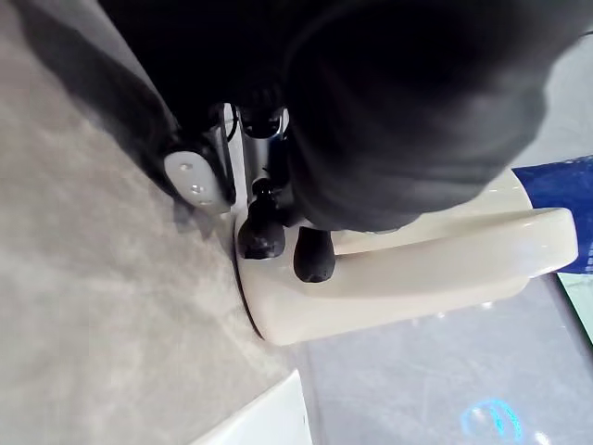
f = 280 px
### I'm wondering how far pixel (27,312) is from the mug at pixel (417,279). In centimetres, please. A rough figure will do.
13

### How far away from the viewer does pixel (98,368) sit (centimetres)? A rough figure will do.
5

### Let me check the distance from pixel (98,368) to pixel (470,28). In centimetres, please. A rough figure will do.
8

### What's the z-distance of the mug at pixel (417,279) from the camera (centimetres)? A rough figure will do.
13

